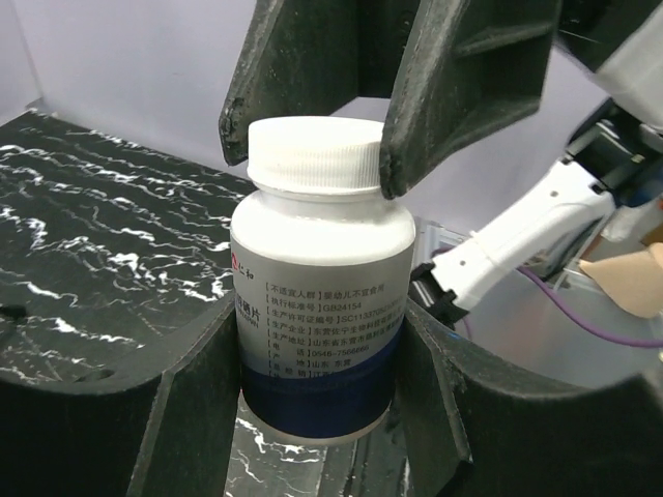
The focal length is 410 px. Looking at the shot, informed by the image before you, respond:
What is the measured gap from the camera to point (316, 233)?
0.092 m

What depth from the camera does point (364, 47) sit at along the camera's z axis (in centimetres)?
15.2

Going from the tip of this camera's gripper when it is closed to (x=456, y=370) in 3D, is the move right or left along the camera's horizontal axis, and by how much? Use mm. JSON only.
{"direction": "right", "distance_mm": 28}

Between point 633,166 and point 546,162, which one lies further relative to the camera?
point 546,162

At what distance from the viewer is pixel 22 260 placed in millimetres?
554

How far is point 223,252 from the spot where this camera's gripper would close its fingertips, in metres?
0.518

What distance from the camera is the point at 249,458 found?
452mm

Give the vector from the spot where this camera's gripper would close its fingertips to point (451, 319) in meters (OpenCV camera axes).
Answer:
(0.154, 0.062, 0.334)

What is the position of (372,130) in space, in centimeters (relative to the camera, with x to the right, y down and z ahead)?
(1.1, -2.9, 9.6)

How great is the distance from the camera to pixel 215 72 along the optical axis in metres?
0.670

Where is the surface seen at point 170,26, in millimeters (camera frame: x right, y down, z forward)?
(-244, -359, 638)

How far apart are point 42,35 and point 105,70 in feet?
0.383

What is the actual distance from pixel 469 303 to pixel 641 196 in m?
0.201

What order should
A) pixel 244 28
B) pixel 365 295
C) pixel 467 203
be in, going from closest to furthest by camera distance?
pixel 365 295 < pixel 244 28 < pixel 467 203

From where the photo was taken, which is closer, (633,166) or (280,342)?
(280,342)

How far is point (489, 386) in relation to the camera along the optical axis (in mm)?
65

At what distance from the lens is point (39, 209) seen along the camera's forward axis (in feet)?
2.032

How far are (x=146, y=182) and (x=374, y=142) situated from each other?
708mm

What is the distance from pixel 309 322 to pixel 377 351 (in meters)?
0.023

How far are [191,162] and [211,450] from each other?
29.35 inches

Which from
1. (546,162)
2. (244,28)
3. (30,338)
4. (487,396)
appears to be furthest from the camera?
(546,162)

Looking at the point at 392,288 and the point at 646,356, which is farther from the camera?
the point at 646,356

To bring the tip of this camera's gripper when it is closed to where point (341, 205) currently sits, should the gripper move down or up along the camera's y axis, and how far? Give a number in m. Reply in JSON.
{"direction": "up", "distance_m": 0.029}

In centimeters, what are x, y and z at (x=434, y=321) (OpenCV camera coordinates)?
(3.1, 2.0, 11.4)

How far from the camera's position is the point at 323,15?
13.3 cm

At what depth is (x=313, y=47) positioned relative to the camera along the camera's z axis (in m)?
0.134

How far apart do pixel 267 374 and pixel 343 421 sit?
0.083 ft
